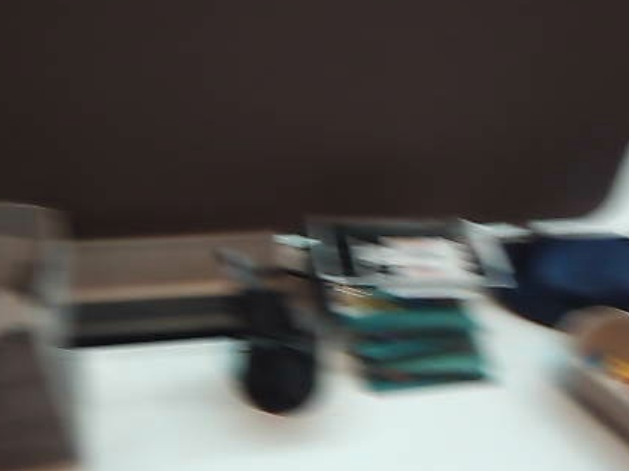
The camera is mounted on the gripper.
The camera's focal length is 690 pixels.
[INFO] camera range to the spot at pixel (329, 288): 66 cm
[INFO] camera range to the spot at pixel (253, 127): 68 cm
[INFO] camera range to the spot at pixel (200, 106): 66 cm
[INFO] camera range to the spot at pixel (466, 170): 78 cm
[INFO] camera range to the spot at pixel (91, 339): 66 cm
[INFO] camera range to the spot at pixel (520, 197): 82 cm
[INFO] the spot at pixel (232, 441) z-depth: 58 cm
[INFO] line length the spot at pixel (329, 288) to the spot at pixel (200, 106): 21 cm
